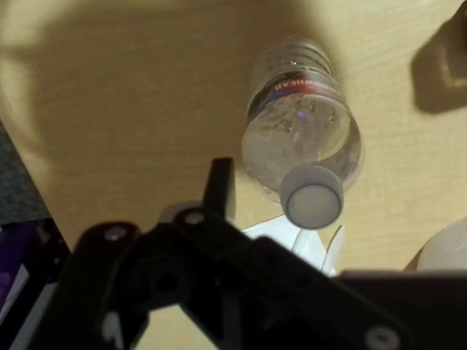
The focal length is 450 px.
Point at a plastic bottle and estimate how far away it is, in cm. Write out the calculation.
Location: (303, 138)
Opposite edges: (243, 158), (350, 113)
Apparent size = √((350 - 243)² + (158 - 113)²) = 116 px
True size ≈ 6.2 cm
Depth = focal length · true size / apparent size = 450 · 6.2 / 116 = 24.1 cm
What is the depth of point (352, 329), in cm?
7.2
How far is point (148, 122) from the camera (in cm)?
39.3
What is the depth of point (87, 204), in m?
0.428
